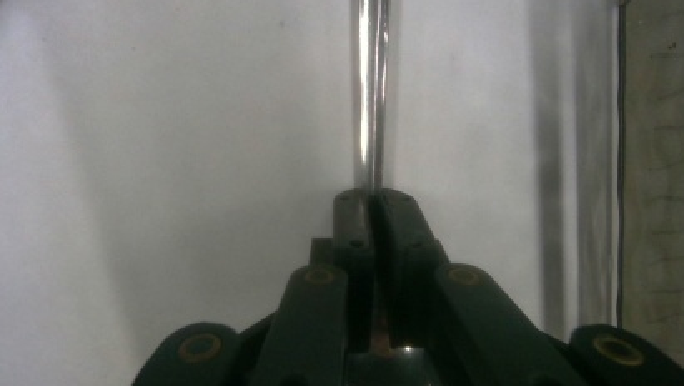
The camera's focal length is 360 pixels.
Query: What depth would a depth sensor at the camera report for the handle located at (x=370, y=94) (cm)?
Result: approx. 10.1 cm
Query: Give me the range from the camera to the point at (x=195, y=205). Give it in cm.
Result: approx. 10.8 cm
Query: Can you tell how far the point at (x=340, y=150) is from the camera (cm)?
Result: approx. 10.5 cm
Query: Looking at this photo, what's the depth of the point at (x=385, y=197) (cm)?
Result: approx. 9.4 cm
